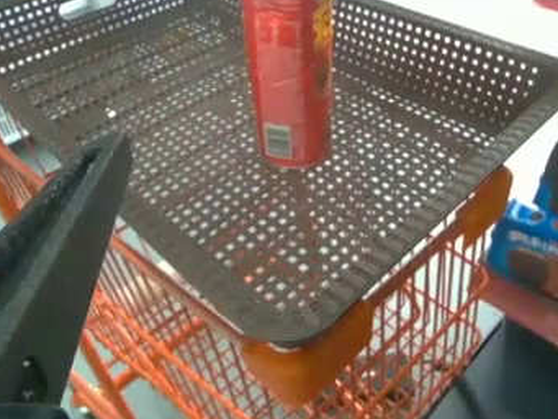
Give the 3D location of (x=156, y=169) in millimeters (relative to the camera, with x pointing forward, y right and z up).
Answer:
(442, -100, 33)

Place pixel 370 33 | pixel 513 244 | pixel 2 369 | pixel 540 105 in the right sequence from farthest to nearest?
pixel 513 244 > pixel 370 33 > pixel 540 105 > pixel 2 369

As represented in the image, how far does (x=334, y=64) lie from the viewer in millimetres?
513

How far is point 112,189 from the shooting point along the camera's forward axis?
0.12 metres

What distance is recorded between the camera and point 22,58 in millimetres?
534

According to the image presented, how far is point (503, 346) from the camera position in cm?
90.5

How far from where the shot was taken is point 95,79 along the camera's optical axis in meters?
0.53

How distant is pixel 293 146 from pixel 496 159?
0.14 m

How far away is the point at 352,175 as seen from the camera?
16.28 inches

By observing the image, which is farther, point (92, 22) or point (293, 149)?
point (92, 22)

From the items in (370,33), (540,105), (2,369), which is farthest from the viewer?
(370,33)

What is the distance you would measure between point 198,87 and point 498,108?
270 millimetres

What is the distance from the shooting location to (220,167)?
437 mm

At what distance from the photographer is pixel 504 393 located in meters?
0.86

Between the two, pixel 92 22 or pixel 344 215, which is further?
pixel 92 22

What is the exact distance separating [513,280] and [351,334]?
0.45m

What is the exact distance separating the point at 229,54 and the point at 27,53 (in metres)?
0.20

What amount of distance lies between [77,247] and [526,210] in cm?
60.5

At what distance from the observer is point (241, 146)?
45.1 cm

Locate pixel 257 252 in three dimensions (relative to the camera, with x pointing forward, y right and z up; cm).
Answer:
(37.5, -1.4, -3.0)

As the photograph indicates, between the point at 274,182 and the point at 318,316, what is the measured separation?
181mm

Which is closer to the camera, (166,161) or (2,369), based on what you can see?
(2,369)

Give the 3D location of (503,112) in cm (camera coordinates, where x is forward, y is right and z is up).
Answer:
(41.7, 17.9, 7.8)
